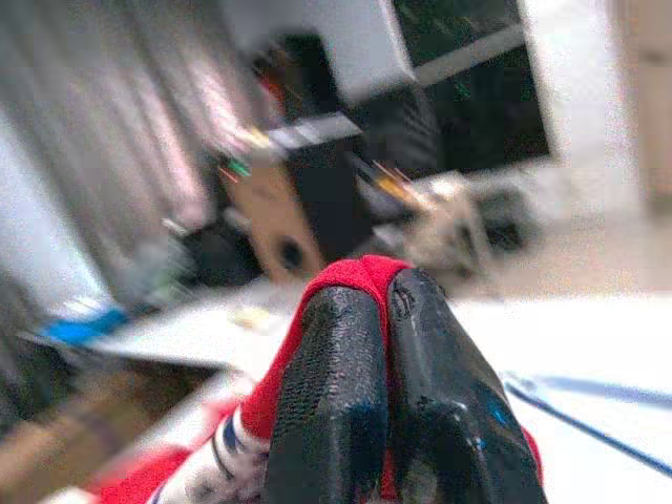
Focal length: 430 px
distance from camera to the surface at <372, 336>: 6.7 cm.
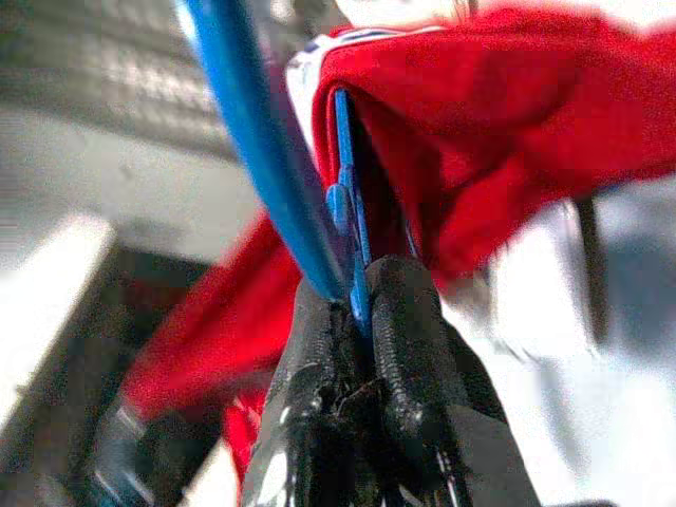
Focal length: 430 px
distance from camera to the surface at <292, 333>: 7.0 cm.
